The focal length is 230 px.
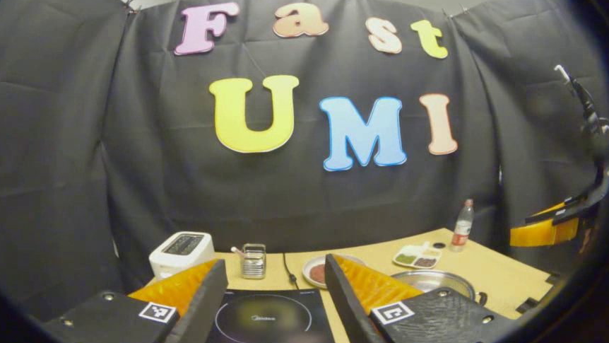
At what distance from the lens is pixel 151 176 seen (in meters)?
0.780

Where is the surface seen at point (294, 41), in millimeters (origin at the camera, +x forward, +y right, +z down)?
(822, -28, -629)

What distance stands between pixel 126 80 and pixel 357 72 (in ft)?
3.482

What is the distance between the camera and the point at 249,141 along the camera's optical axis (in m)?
0.824

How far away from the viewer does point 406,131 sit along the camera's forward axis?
93.0cm

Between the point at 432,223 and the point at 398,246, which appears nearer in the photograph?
the point at 398,246

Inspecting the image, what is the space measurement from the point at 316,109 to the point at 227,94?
0.363 metres

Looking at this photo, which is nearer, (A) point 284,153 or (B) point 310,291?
(B) point 310,291

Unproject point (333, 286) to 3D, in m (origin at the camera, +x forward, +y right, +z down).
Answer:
(0.135, 0.022, 0.088)

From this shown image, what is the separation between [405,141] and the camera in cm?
93.2

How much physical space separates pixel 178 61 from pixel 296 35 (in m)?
0.542

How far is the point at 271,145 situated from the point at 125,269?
3.329ft

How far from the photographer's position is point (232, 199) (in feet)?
2.758

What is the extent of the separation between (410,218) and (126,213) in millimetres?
1299

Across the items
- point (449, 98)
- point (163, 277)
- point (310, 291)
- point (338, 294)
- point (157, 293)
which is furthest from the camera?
point (449, 98)

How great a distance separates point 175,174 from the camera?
31.37 inches

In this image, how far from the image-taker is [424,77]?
0.929 meters

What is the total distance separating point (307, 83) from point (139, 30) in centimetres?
95.3

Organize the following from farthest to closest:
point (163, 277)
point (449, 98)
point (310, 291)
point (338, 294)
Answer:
point (449, 98)
point (310, 291)
point (163, 277)
point (338, 294)

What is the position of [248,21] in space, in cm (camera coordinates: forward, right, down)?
(78.6, -23.4, -76.4)

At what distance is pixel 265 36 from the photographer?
0.804 metres

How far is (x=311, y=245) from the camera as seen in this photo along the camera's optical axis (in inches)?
35.64

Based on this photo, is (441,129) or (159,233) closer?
(159,233)
